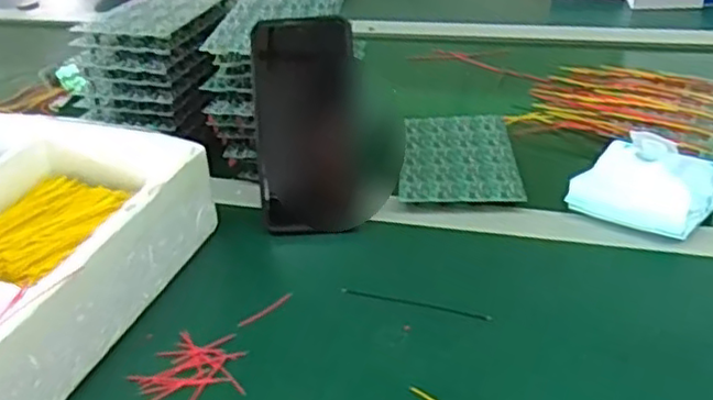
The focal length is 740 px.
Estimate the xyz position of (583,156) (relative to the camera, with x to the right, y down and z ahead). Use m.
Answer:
(0.206, -0.039, 0.677)

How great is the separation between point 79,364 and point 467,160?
37.2 cm

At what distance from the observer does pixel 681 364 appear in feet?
1.53

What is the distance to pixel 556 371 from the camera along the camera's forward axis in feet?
1.54

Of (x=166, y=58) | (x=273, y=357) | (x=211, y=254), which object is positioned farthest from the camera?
(x=166, y=58)

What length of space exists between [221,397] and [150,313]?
104mm

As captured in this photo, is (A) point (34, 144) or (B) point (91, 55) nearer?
(A) point (34, 144)

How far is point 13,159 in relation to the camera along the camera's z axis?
59.1cm

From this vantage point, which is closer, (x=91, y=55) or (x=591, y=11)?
(x=91, y=55)

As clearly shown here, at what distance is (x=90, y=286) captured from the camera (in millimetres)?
464

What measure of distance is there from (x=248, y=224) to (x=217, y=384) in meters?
0.18

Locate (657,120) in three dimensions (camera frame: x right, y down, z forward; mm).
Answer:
(287, -76, 715)

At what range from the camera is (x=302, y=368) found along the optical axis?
46.9cm

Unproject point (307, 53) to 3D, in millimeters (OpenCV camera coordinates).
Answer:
(-38, -114, 573)

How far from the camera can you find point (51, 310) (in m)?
0.43

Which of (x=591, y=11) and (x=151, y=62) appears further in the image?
(x=591, y=11)

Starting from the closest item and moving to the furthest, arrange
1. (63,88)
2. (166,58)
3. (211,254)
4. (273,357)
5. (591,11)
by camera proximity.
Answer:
(273,357) → (211,254) → (166,58) → (63,88) → (591,11)

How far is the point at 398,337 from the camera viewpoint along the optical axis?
0.49 m

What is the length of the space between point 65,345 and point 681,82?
0.65m

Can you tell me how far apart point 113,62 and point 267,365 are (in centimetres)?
34.3

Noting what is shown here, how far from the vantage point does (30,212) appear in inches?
22.12

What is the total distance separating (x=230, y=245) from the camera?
0.60m

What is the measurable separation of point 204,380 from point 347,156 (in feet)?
0.75
